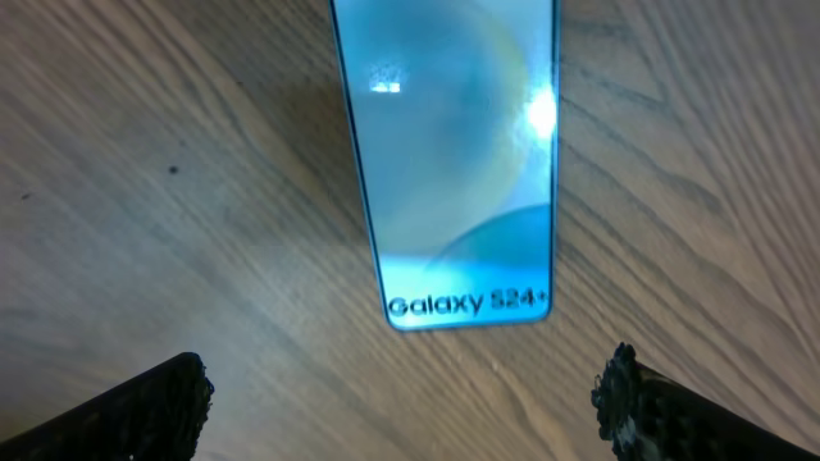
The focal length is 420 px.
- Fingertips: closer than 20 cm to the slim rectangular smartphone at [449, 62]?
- Yep
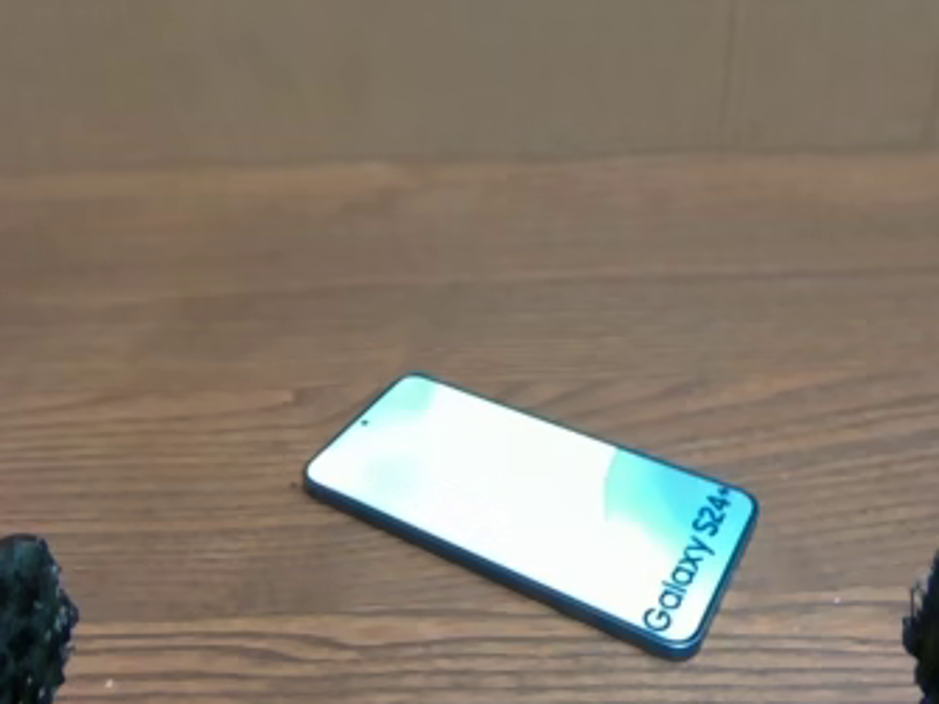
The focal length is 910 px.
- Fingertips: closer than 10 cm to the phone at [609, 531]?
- Nope
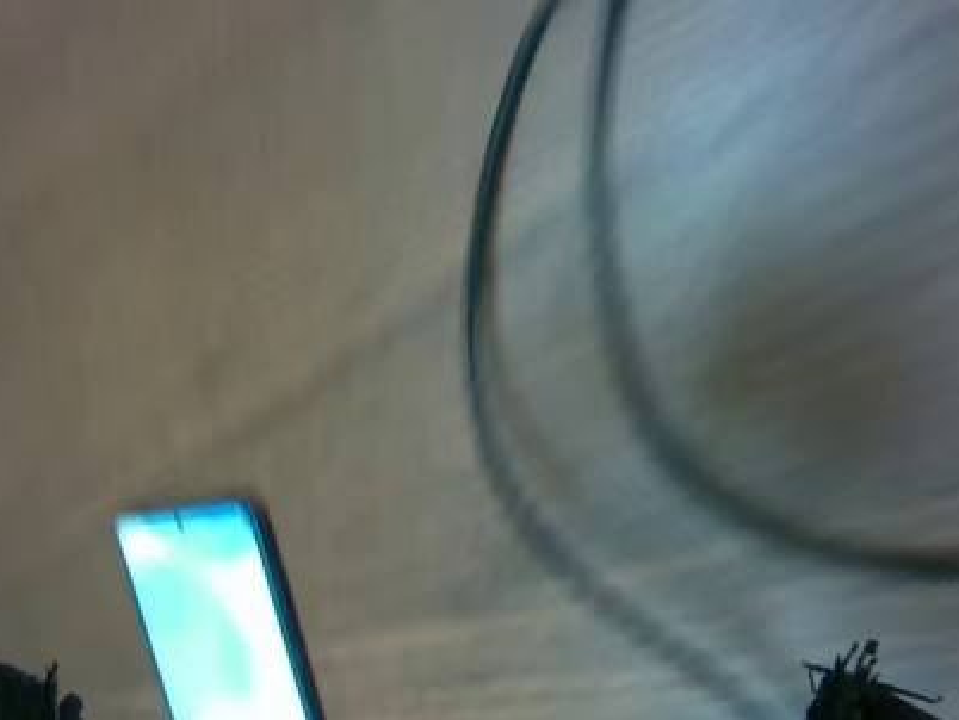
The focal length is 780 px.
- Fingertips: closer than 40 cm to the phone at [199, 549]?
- Yep
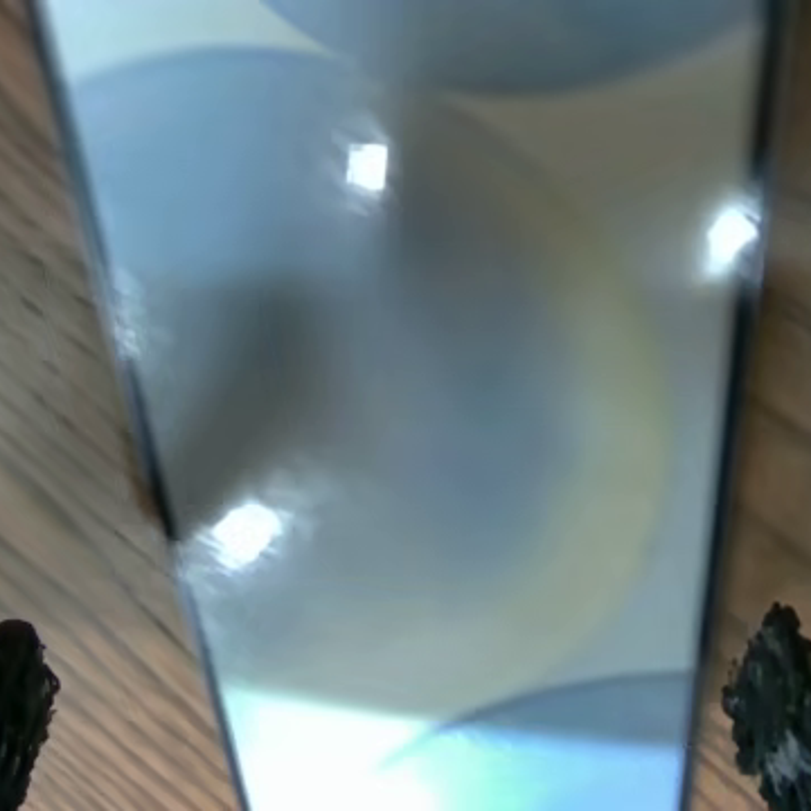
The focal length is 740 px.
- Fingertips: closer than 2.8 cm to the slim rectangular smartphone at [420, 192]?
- Nope
